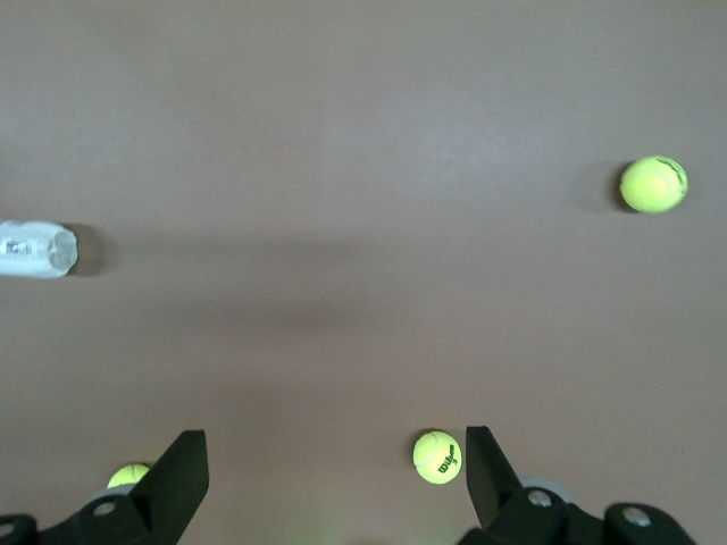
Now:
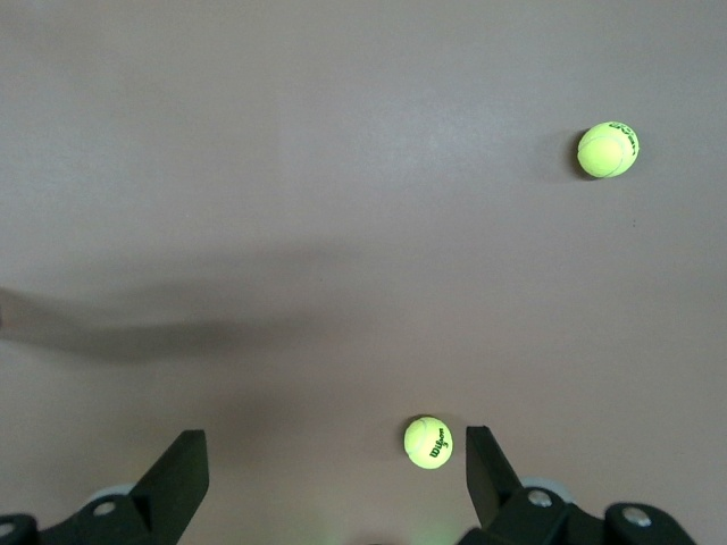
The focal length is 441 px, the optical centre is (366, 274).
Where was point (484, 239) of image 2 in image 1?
[516, 260]
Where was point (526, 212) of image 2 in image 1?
[562, 239]
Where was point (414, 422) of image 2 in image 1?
[424, 435]
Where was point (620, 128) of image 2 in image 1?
[669, 164]
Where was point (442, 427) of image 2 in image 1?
[453, 444]
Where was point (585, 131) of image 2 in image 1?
[631, 163]
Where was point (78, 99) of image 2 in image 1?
[134, 84]
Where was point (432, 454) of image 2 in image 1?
[440, 470]
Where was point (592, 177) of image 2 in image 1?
[634, 210]
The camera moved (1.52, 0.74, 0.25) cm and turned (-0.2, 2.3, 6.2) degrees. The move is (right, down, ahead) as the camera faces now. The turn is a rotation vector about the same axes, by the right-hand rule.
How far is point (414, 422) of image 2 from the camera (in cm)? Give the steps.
Match in image 1: (424, 435)
Lens distortion: small
Without the rotation = (424, 435) rotated by (0.2, -2.3, -6.2) degrees = (423, 426)
Disparity in x = 423 - 414 = 9 px, too small to triangulate
Estimated depth ≈ 63.4 cm
